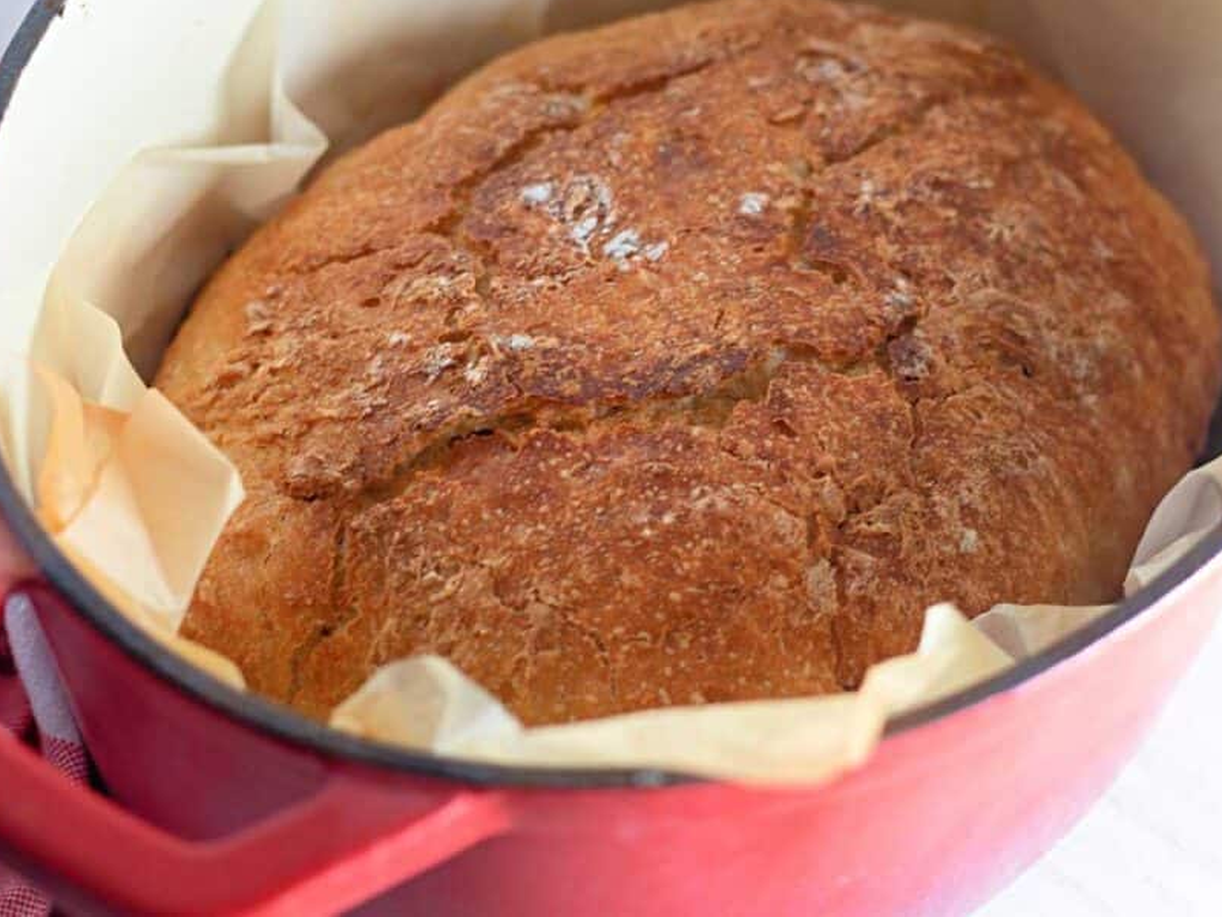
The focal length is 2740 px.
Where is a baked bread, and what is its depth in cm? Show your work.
Pixel: (690, 370)
Edges: (235, 463), (1201, 259)
Size in pixels = sqrt((1201 - 235)**2 + (463 - 259)**2) = 987 px
Actual size ~ 20.5 cm
Depth = focal length * actual size / size in pixels = 2740 * 20.5 / 987 = 56.9 cm
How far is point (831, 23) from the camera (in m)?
0.637
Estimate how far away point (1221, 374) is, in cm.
61.5
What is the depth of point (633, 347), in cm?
56.3
